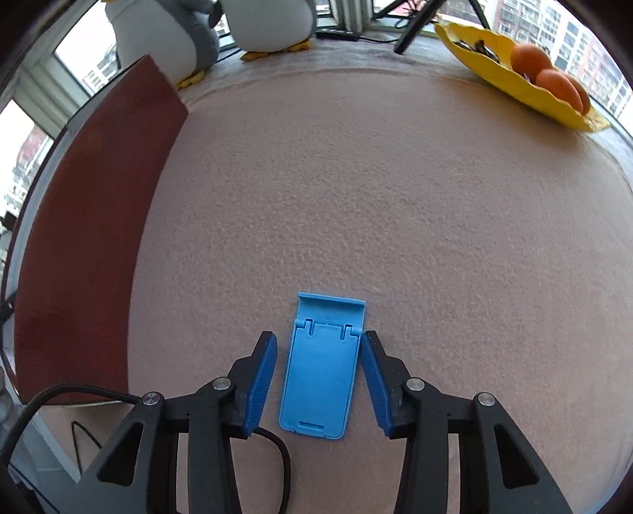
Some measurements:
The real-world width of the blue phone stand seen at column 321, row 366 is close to 3.5 centimeters.
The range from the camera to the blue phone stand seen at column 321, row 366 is 11.7 centimeters.
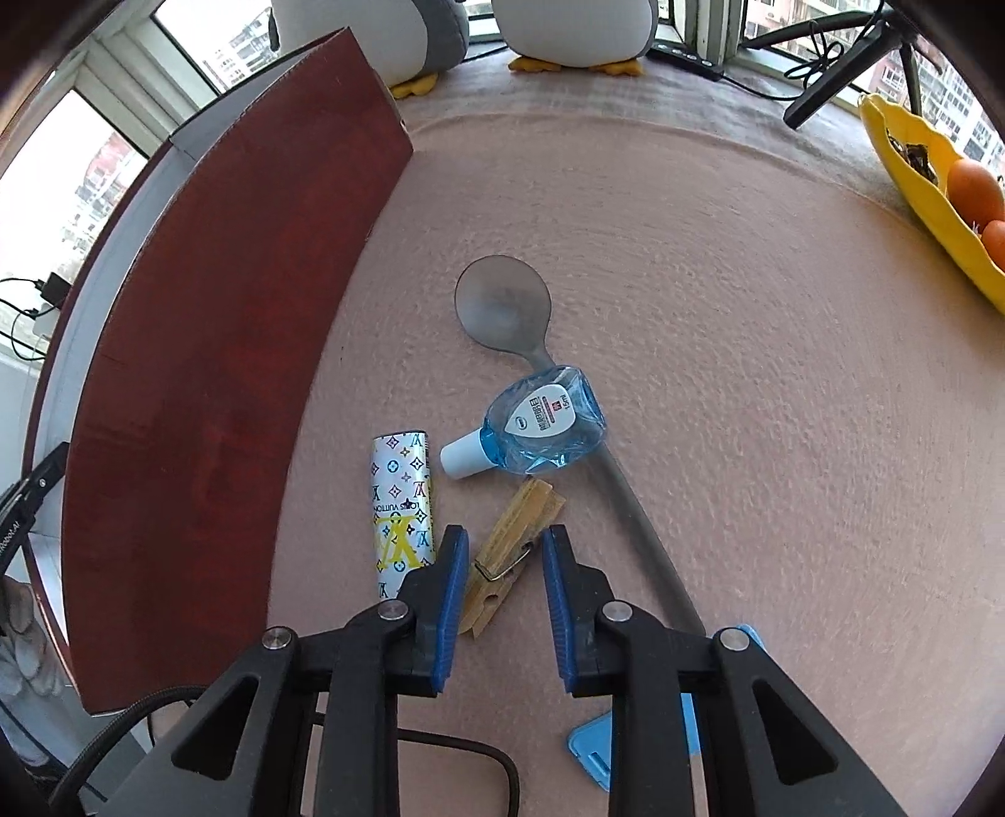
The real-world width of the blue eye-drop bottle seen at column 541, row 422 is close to 2.7 centimeters.
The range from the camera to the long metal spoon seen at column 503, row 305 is 14.2 centimeters.
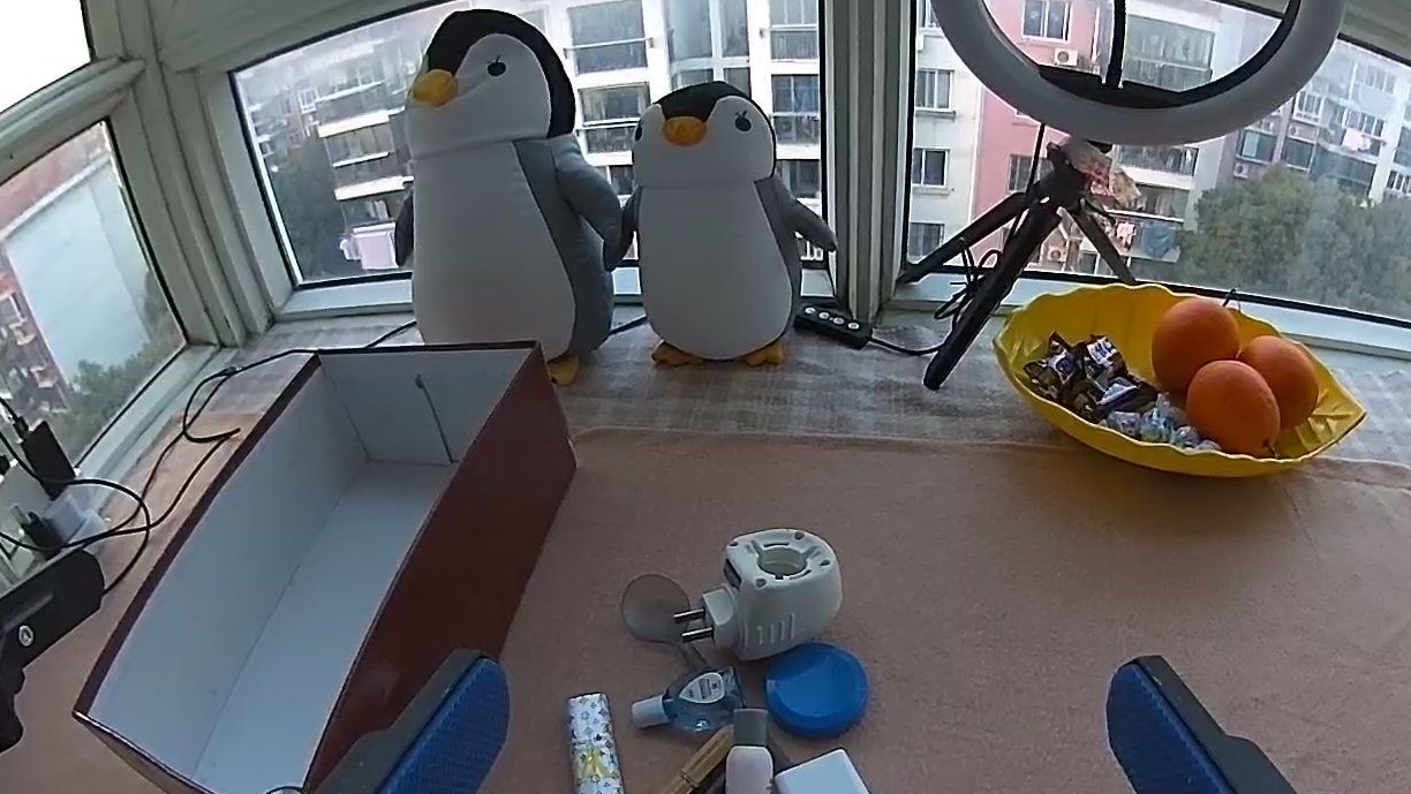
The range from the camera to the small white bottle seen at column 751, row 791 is 27.9 centimeters.
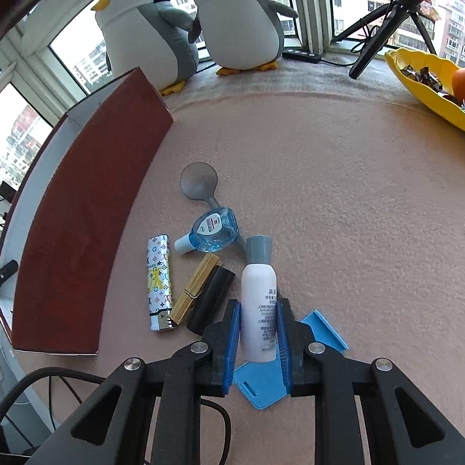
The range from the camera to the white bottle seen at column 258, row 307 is 11.3 centimeters.
